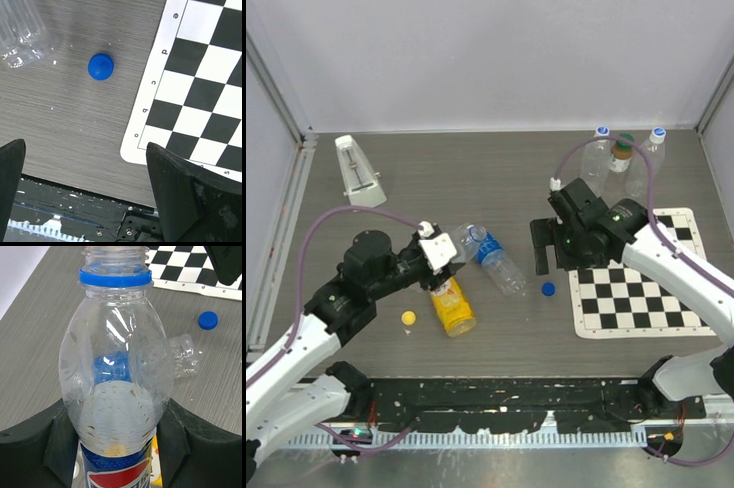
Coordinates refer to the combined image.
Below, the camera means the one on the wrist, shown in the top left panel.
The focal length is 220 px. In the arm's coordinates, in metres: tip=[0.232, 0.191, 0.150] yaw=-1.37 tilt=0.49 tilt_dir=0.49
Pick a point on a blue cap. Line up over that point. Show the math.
Blue cap: pixel (100, 66)
Spot straight below the gripper: (102, 91)
Gap right in the image ≈ -0.002 m
Gap up in the image ≈ 0.033 m
Image right, in the arm's axes = (cos(yaw), sin(yaw)) = (cos(-1.37), sin(-1.37)) = (0.199, -0.980)
Image up, in the arm's axes = (-sin(yaw), cos(yaw)) = (0.980, 0.199)
Move = gap right × image right + gap up × image up = -0.002 × (0.199, -0.980) + 0.033 × (0.980, 0.199) = (0.032, 0.009) m
Goal = tip + move = (0.232, 0.191) + (0.032, 0.009) = (0.264, 0.200) m
Length of the move = √(0.032² + 0.009²) = 0.033 m
Lined up before moving (within 0.02 m)? 0.033 ≥ 0.02, so no
